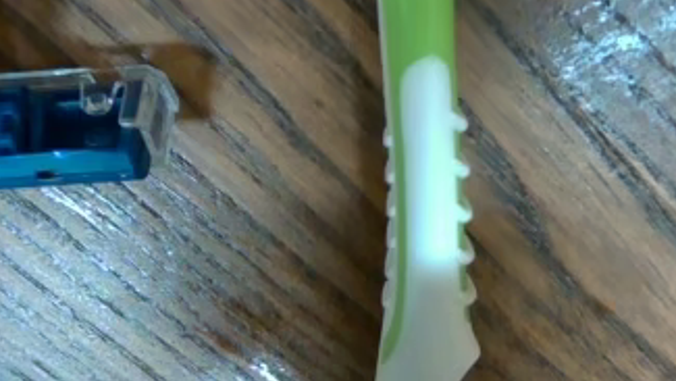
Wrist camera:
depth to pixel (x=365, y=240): 0.08 meters
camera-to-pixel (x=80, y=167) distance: 0.07 meters
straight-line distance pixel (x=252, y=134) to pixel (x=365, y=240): 0.02 meters
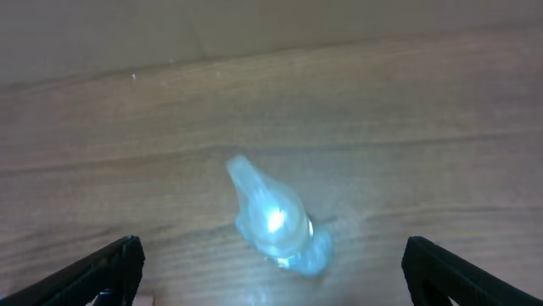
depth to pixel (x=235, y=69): 0.42 meters
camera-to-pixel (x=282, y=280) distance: 0.29 meters
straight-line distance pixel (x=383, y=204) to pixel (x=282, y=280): 0.14 meters
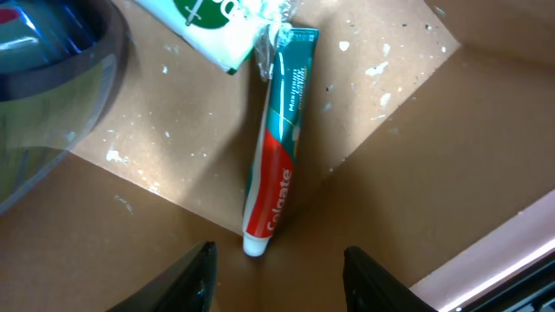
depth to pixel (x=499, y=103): 0.12 meters
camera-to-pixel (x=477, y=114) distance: 0.12 meters
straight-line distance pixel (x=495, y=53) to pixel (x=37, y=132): 0.18 meters
